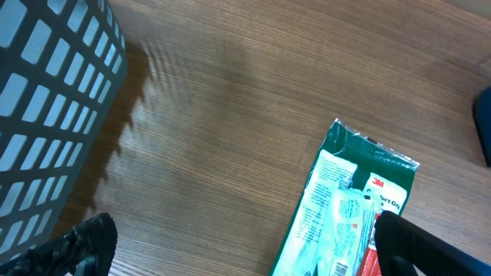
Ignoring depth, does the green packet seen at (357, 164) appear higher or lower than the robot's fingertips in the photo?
higher
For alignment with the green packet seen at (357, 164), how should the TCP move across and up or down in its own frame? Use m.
right 0.14 meters; down 0.10 meters
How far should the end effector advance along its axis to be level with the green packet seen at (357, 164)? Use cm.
20 centimeters
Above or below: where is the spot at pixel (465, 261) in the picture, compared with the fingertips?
below
